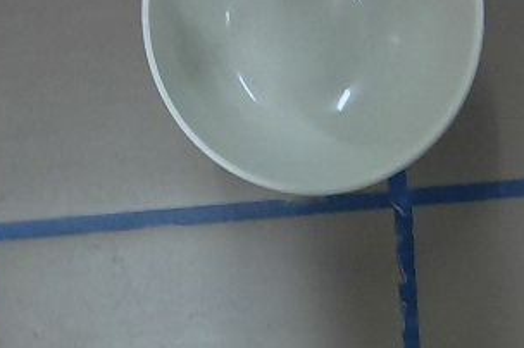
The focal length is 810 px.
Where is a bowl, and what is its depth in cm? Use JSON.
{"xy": [312, 4], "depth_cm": 41.9}
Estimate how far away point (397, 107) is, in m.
0.415
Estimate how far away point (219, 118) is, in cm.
41.4
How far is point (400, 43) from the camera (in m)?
0.420
